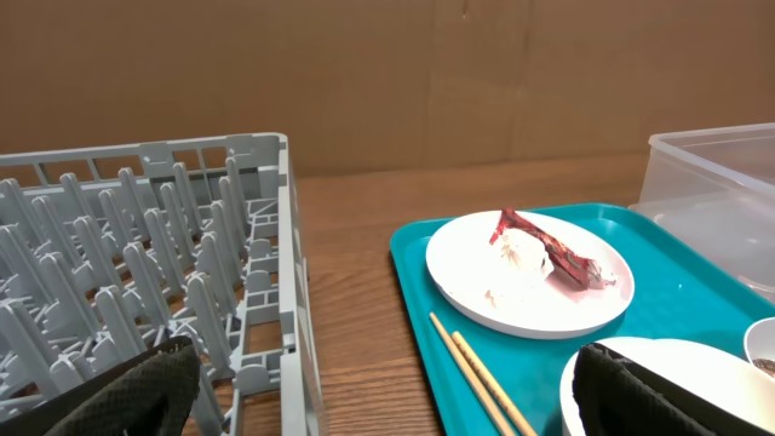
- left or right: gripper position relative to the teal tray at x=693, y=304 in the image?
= left
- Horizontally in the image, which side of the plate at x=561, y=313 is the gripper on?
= left
